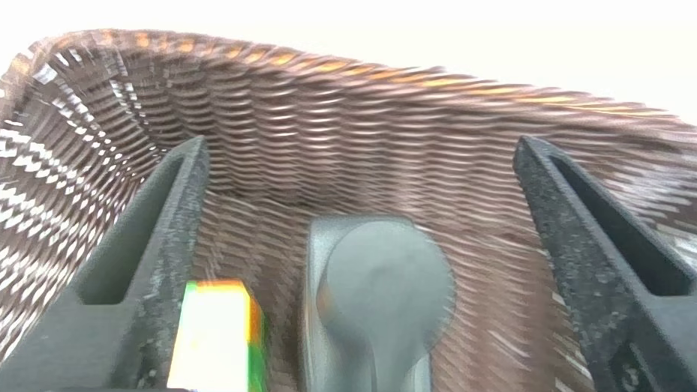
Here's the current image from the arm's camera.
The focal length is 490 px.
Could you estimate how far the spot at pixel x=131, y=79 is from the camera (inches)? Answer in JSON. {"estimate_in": 8.6}
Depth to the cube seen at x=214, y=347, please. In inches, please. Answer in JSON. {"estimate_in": 7.6}
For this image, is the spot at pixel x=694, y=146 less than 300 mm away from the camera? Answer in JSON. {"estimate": true}
